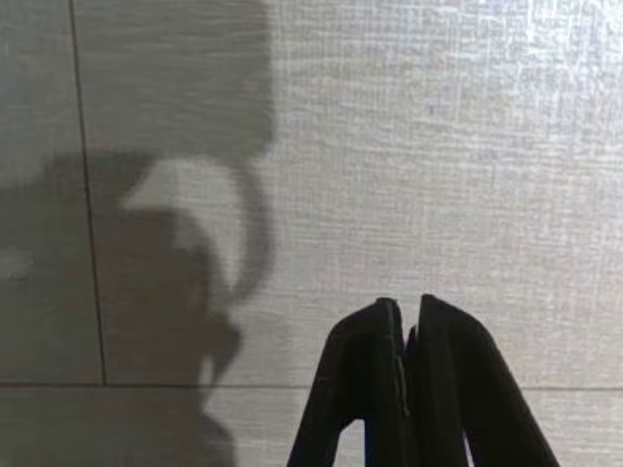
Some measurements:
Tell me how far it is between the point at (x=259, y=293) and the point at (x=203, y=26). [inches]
About 4.3 in.
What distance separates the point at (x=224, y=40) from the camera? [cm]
About 41.4 cm.
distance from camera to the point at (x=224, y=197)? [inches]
About 17.0 in.
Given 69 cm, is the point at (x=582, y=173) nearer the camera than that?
Yes.
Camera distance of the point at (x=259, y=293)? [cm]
About 44.1 cm.
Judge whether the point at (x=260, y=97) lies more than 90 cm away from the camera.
No.
